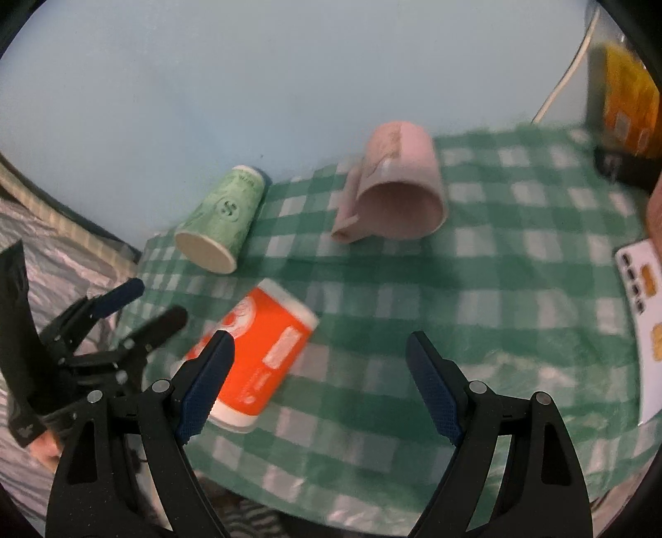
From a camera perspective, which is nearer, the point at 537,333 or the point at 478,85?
the point at 537,333

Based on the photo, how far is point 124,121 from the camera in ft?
0.812

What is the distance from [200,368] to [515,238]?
0.233m

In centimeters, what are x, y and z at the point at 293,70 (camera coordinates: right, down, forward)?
(-3.0, -21.0, 21.0)

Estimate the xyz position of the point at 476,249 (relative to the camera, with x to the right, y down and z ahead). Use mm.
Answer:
(128, -17, 186)

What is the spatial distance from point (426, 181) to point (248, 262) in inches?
8.73

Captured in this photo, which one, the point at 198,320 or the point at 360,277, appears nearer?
the point at 360,277

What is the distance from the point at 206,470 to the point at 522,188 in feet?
1.441

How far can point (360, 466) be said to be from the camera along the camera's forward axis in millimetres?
150

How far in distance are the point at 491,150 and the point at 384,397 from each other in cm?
27.2

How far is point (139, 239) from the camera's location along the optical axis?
1.855 feet

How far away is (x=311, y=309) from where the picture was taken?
235mm

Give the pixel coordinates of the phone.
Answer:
(641, 323)

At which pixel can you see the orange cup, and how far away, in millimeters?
[257, 352], 163 millimeters

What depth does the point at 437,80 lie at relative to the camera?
7.74 inches

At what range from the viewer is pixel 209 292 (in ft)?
1.034

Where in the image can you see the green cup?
(224, 219)

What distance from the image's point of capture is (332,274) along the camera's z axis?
0.242 metres

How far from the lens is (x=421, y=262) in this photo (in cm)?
20.5

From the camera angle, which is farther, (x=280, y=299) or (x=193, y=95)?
(x=193, y=95)
